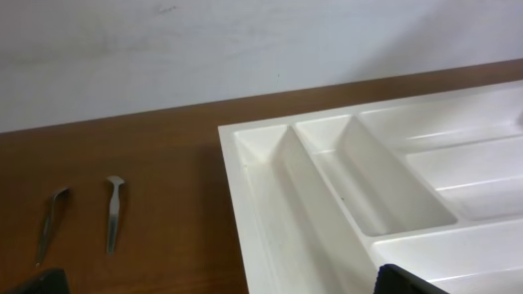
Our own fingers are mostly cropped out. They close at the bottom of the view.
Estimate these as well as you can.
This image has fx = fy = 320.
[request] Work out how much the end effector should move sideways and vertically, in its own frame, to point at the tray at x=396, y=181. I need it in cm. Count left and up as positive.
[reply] -18.0, -8.7
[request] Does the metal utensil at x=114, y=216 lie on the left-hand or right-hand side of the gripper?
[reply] left
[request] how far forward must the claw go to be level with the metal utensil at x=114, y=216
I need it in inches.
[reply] 9.3
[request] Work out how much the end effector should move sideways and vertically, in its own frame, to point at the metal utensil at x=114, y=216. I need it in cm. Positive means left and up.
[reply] 12.6, -13.8
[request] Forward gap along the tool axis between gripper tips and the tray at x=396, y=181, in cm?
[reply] 22.5
